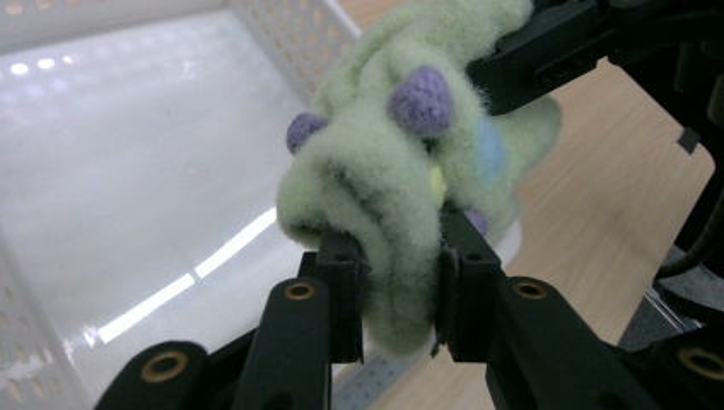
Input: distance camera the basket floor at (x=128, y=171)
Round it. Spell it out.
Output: Twenty-two centimetres.
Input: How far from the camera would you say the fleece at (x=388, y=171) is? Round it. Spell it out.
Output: Eight centimetres.
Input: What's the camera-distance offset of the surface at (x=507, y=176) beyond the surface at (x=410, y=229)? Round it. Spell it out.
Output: Four centimetres.
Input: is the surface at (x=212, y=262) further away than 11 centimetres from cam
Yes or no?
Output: Yes.
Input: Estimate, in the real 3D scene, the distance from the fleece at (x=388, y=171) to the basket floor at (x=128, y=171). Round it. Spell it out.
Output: Twenty centimetres.
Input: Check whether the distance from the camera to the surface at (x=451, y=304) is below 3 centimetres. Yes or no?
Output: No.
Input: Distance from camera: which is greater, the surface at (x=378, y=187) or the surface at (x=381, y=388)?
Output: The surface at (x=381, y=388).
